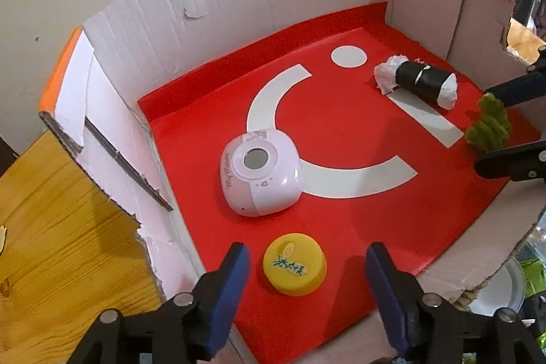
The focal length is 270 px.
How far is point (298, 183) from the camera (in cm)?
14.9
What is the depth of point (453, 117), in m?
0.18
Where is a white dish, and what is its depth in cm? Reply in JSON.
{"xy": [502, 290], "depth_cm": 12.3}
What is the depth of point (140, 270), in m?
0.15
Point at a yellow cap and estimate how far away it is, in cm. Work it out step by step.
Location: (294, 263)
Endpoints: (270, 283), (320, 246)
Apparent size = √((320 − 270)² + (283 − 246)²) = 62 px
Physical size ≈ 3.0 cm
Depth = focal length × physical size ÷ apparent size = 270 × 3.0 ÷ 62 = 13.1 cm
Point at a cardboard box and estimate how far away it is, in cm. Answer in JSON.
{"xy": [236, 6], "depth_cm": 17.2}
